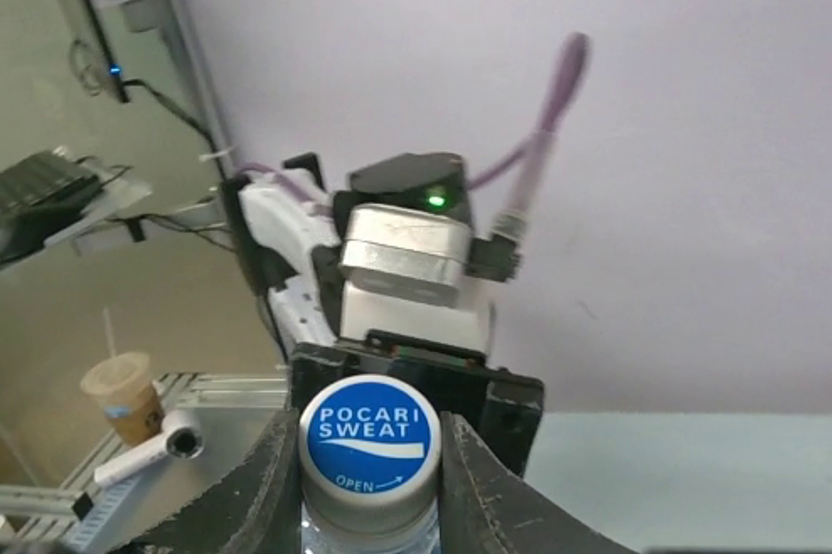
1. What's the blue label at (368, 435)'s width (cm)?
2.4
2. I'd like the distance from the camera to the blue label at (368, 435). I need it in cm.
12.9
